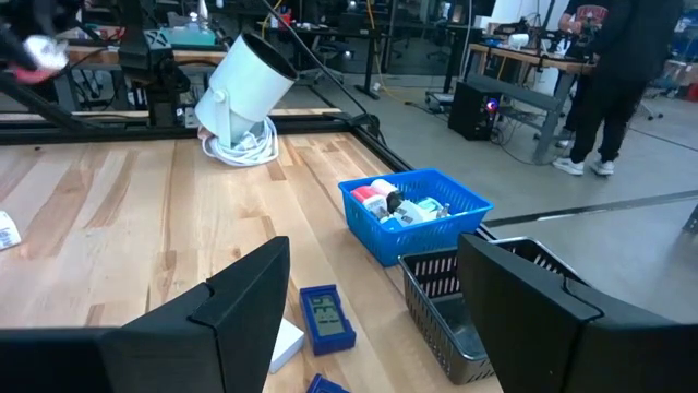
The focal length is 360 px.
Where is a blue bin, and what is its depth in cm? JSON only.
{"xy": [428, 236], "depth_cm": 38.0}
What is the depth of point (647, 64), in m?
2.113
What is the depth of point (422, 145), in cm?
327.4
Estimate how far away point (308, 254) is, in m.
0.397
